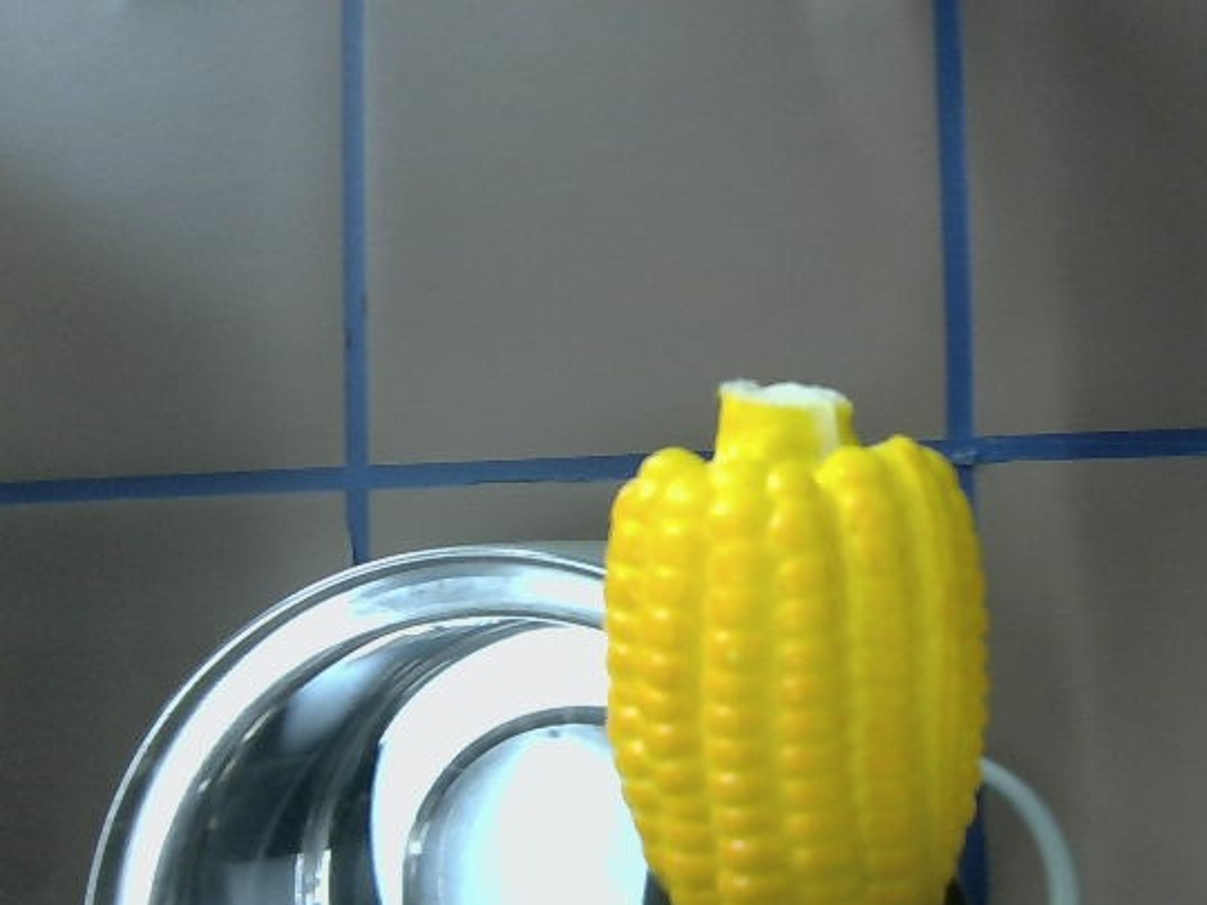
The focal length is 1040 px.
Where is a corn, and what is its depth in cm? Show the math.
Position in the image: (796, 582)
Opposite edges: (609, 727), (982, 727)
Span in the image = 982 - 609 = 373 px
Actual span ≈ 4.8 cm
Distance from the camera = focal length × actual span / span in the image = 1040 × 4.8 / 373 = 13.4 cm
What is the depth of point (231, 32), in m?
0.440
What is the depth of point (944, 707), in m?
0.128
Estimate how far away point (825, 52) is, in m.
0.399
